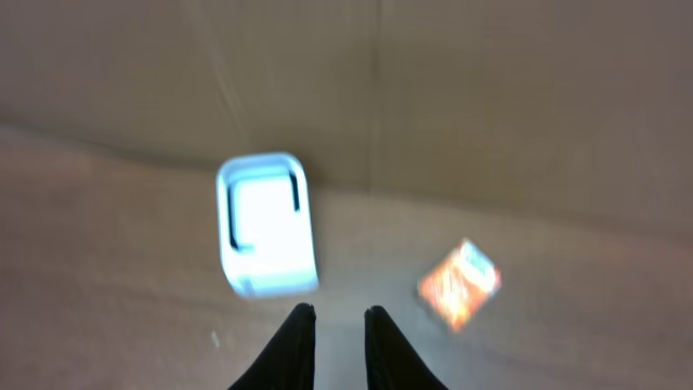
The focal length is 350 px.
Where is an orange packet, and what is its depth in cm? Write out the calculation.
Pixel: (460, 285)
Opposite edges: (435, 310), (488, 259)
Apparent span = √((488 - 435)² + (310 - 259)²) = 74 px
Real span ≈ 8.2 cm
Depth = focal length · real span / apparent span = 350 · 8.2 / 74 = 38.8 cm
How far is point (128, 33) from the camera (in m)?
0.307
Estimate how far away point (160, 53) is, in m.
0.318
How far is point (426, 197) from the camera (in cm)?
42.7
